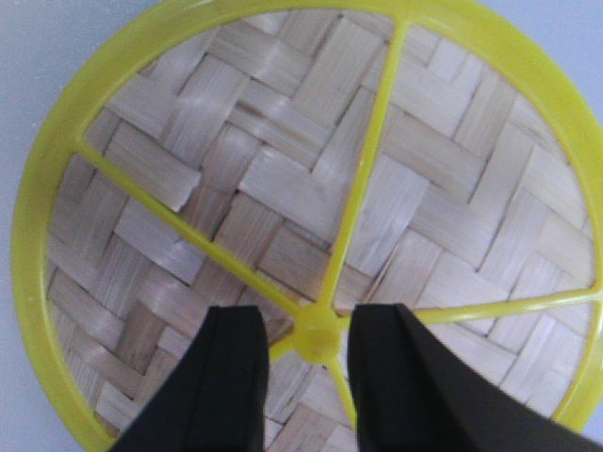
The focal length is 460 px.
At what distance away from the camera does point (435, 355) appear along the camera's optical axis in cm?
8.7

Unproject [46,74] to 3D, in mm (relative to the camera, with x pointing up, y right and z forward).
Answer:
(52, -93, 174)

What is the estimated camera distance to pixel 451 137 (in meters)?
0.147

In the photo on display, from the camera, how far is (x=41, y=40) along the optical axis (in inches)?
6.76

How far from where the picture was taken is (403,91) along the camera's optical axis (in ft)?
0.477

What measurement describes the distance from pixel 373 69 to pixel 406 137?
24mm

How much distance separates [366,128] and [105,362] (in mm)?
121

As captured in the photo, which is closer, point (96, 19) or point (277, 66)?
point (277, 66)

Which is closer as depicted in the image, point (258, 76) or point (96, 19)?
point (258, 76)

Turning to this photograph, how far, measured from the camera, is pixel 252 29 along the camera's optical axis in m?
0.147

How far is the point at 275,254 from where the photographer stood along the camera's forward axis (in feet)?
0.472

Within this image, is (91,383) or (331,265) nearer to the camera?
(331,265)

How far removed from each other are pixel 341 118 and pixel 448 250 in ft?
0.176

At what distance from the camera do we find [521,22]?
0.544 ft

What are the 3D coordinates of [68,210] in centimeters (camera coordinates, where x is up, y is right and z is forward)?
(0.2, -7.8, 15.9)

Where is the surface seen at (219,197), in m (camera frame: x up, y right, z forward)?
(0.006, -0.025, 0.145)

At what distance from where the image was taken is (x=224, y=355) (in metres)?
0.093

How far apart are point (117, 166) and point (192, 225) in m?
0.033

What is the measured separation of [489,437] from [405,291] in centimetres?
8.1

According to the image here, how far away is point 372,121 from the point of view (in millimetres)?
144
